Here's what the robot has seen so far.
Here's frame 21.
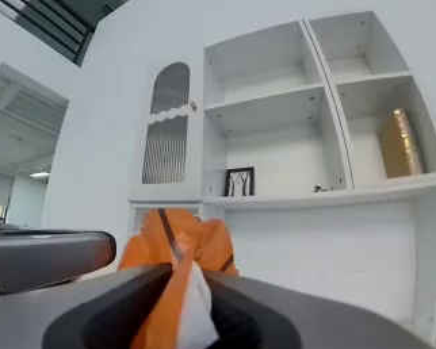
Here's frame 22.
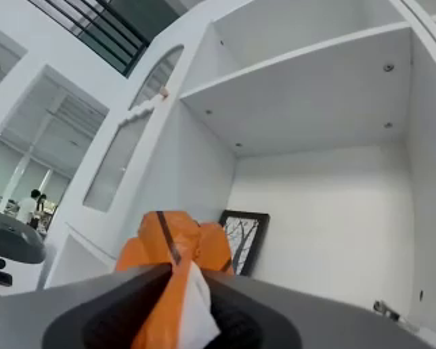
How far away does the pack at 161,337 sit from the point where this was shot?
About 7.9 cm
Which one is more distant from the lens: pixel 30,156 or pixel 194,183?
Pixel 30,156
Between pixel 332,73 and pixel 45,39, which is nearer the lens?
Pixel 332,73
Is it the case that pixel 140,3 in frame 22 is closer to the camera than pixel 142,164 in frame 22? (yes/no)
No
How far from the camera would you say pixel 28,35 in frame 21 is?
About 109.1 cm
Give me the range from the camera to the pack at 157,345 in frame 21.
About 7.8 cm
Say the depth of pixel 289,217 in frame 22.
About 39.1 cm
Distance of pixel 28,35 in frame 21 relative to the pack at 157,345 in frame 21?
About 229.7 cm
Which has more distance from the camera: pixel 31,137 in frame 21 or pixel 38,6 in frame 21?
Pixel 31,137 in frame 21
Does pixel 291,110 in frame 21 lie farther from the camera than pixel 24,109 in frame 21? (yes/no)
No
